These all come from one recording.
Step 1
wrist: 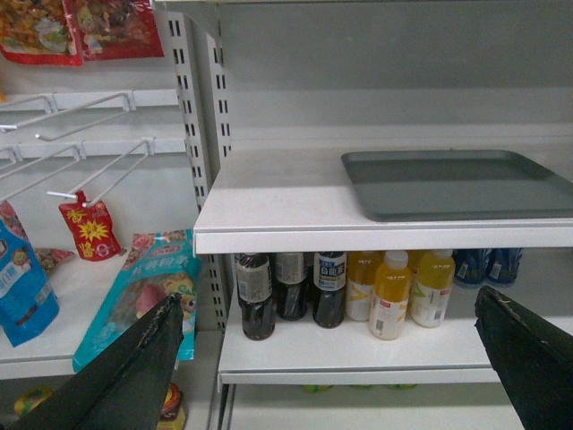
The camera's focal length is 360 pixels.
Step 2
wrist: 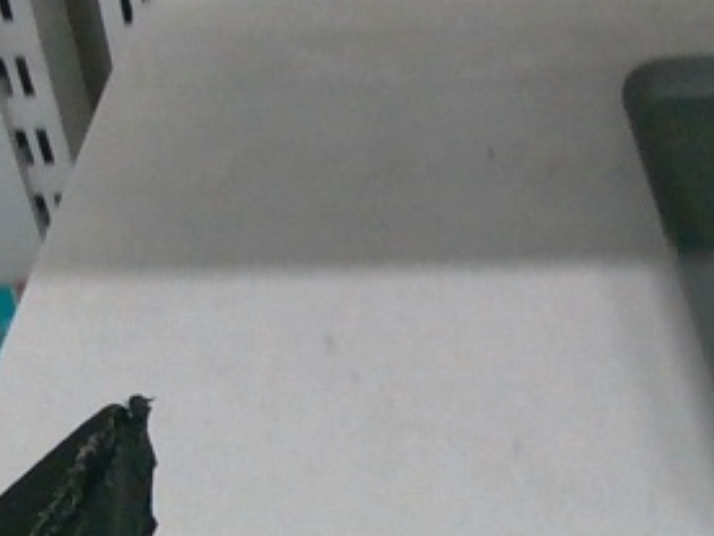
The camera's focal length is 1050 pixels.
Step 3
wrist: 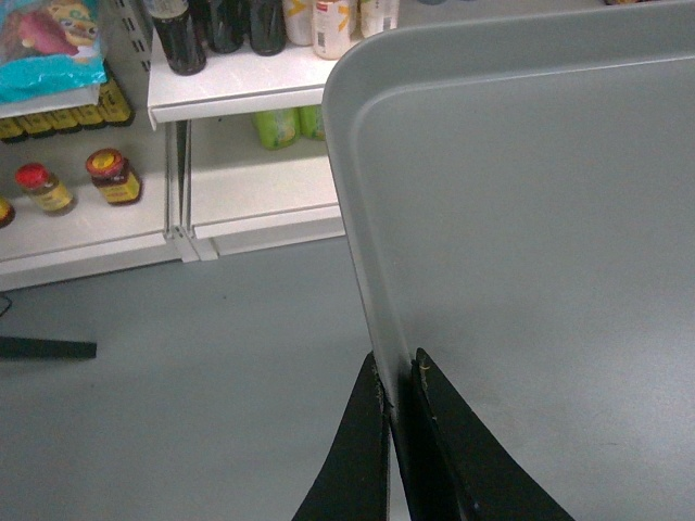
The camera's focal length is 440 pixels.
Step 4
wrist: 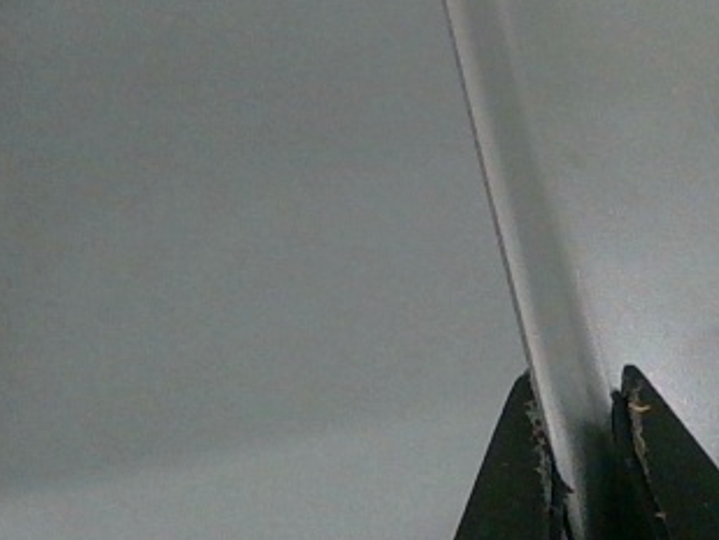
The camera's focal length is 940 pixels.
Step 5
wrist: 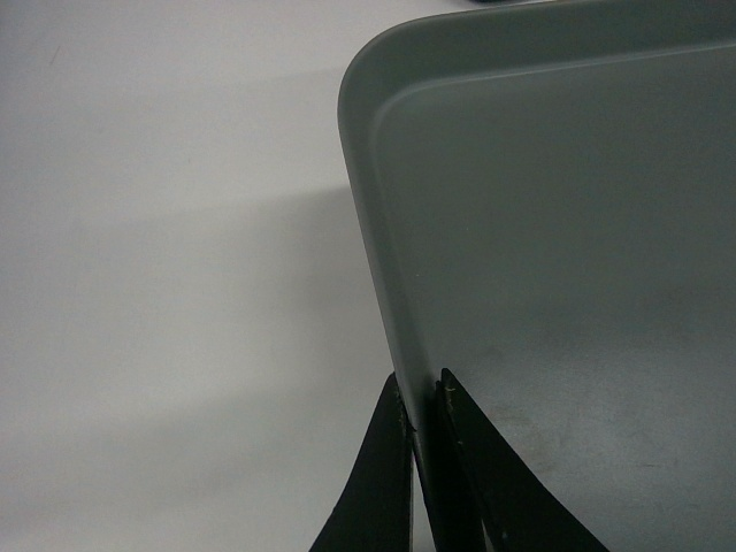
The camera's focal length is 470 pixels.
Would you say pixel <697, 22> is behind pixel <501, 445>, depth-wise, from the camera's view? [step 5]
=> yep
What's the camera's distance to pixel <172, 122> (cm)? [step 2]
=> 46.7 centimetres
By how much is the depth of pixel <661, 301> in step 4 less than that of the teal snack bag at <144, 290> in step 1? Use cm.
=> 57.4 centimetres
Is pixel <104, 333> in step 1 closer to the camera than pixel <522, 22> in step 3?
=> nope
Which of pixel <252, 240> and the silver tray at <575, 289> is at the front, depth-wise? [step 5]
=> the silver tray at <575, 289>
